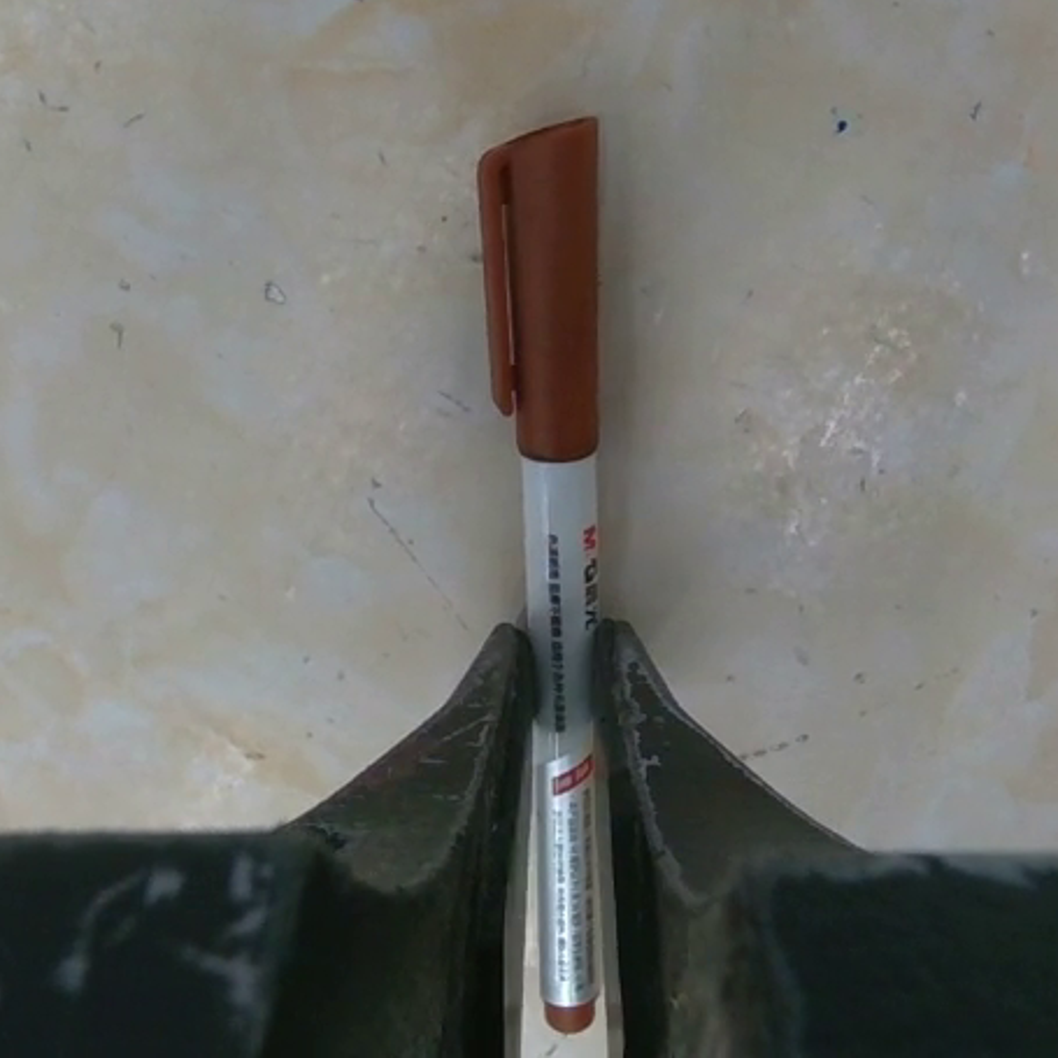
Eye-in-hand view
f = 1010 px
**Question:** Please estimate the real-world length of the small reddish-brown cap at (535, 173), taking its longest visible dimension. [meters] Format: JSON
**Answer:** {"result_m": 0.040}

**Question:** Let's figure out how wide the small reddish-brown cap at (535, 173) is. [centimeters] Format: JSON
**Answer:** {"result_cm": 1.4}

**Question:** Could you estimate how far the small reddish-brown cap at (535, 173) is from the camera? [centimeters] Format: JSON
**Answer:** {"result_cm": 11.9}

